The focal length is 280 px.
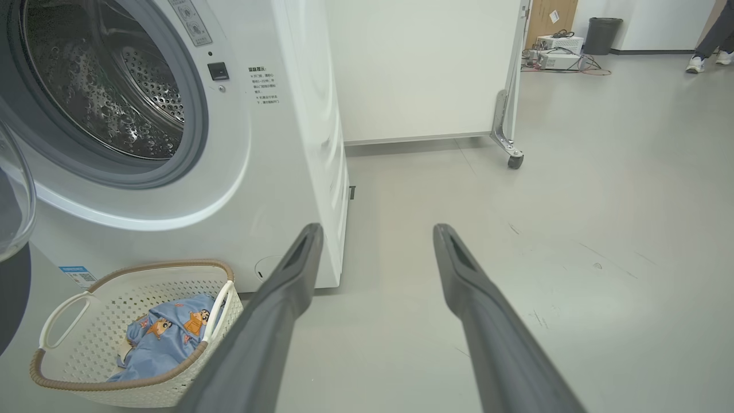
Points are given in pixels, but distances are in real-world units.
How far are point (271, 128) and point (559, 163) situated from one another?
1.02 m

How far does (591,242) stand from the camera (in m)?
0.69

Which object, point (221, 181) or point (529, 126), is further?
point (529, 126)

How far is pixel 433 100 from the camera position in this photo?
39.19 inches

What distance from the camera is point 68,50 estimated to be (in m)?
0.57

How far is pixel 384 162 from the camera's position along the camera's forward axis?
111.2 centimetres

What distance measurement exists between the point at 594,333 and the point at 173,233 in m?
0.78

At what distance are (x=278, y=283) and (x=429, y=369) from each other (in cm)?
49.8

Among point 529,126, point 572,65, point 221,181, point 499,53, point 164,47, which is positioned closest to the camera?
point 164,47

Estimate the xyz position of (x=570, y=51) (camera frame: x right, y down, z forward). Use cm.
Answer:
(163.6, -139.1, 223.4)

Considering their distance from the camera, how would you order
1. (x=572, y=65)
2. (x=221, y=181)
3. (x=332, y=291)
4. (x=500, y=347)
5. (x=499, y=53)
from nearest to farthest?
(x=500, y=347)
(x=221, y=181)
(x=332, y=291)
(x=499, y=53)
(x=572, y=65)

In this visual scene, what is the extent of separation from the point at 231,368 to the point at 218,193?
18.50 inches

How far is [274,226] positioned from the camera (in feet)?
1.64

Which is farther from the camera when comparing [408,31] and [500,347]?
[408,31]

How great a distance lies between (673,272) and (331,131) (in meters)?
0.82

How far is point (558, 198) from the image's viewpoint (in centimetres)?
84.2

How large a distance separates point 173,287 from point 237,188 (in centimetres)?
28.5

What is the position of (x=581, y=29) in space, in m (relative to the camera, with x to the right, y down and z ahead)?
(1.856, -1.693, 2.392)

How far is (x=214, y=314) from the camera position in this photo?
1.401 ft

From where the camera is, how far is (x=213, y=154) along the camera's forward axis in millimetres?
432

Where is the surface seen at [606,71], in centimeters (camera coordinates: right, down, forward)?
(167.6, -107.1, 193.1)

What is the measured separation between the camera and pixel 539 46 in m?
2.27

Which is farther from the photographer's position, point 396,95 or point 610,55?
point 610,55
